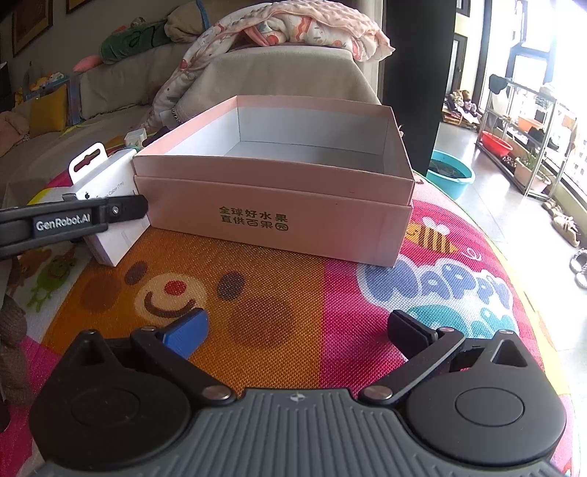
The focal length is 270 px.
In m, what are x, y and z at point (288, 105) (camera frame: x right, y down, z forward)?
(-0.009, -0.172, 0.303)

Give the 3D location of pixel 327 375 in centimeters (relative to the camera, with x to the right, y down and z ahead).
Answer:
(1.5, 6.5, 12.7)

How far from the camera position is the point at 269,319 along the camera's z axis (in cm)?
15.4

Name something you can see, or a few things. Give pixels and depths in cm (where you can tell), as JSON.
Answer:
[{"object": "colourful play mat", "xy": [257, 294], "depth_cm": 16.7}, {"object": "pink box", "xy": [279, 206], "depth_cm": 16.8}, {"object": "teal basin", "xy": [451, 171], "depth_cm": 130.9}, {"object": "metal shelf", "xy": [525, 139]}]

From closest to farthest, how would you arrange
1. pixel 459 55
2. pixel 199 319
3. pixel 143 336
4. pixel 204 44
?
pixel 143 336, pixel 199 319, pixel 204 44, pixel 459 55

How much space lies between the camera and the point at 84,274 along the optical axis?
172mm

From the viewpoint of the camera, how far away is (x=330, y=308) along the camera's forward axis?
160mm

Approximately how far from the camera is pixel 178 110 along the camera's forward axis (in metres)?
0.41

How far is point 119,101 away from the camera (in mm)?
977

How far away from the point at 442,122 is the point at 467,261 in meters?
3.08

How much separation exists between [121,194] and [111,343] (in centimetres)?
13.9

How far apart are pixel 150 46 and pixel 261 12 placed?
0.86m

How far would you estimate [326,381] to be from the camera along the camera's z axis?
125 mm

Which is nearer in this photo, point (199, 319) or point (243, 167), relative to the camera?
point (199, 319)

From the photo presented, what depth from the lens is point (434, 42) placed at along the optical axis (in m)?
0.63

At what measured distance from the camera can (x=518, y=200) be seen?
1.37 metres

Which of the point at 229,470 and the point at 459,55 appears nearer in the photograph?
the point at 229,470

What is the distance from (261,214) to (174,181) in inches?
2.63
